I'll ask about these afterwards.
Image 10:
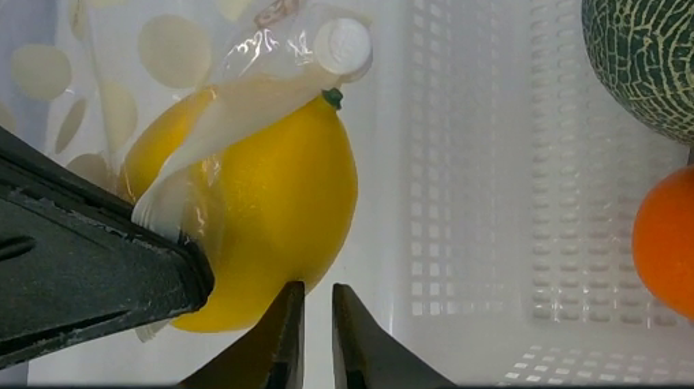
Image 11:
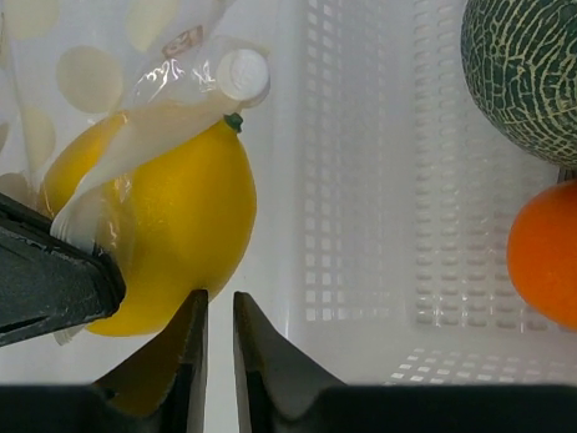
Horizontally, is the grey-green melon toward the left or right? Right.
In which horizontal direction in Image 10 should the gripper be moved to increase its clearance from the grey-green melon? Left.
